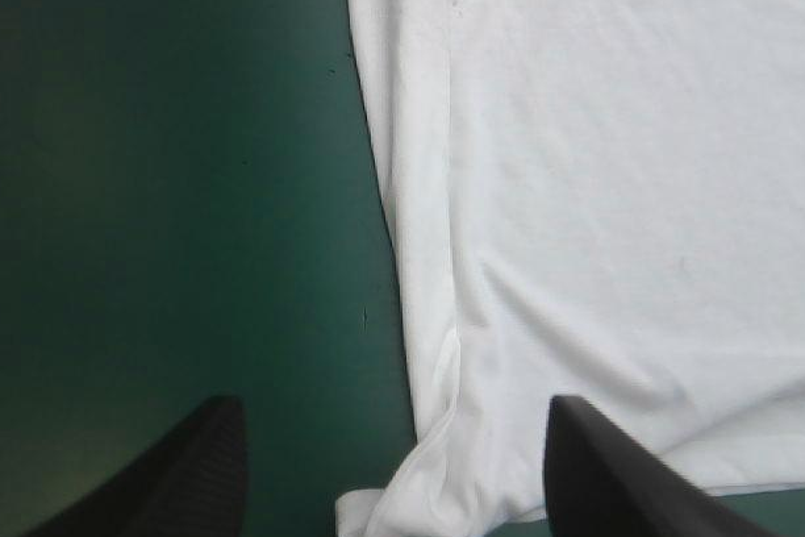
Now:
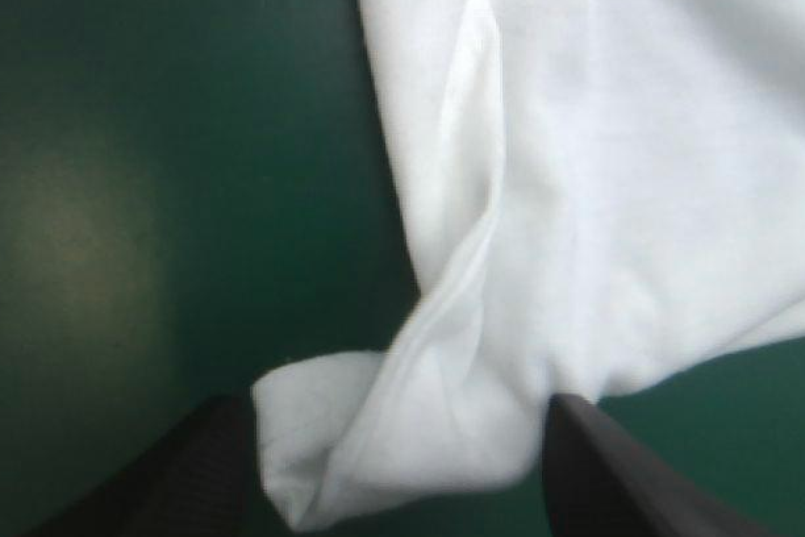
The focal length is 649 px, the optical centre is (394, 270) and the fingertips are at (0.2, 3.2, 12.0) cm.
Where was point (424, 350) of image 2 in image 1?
[417, 470]
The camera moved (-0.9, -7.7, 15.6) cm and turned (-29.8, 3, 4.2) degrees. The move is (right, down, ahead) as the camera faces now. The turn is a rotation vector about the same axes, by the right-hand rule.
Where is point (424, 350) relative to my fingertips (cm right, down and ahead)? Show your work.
Match in image 1: (417, 470)
Lens distortion: small
With the camera's turn undone = (417, 470) rotated by (29.8, -3, -4.2) degrees = (384, 123)
Disparity in y = 123 - 350 = -227 px
Pixels from centre = 123 - 270 = -147 px
Depth = (focal length * move down - pixels from centre * move ahead) / disparity = (649 * (-7.7) - (-147) * 15.6) / (-227) = (-4997.3 - (-2293.2)) / (-227) = -2704.1 / (-227) = 11.9 cm
Right of the camera = (x - centre x) * depth / focal length = (424 - 394) * 11.9 / 649 = 0.6 cm
Down from the camera = (y - centre y) * depth / focal length = (350 - 270) * 11.9 / 649 = 1.5 cm
From the fingertips = (right, down, depth) - fingertips = (0.6, 1.5, 11.9) - (0.2, 3.2, 12.0) = (0.4, -1.7, -0.1) cm
Is that point where the fingertips would close? maybe
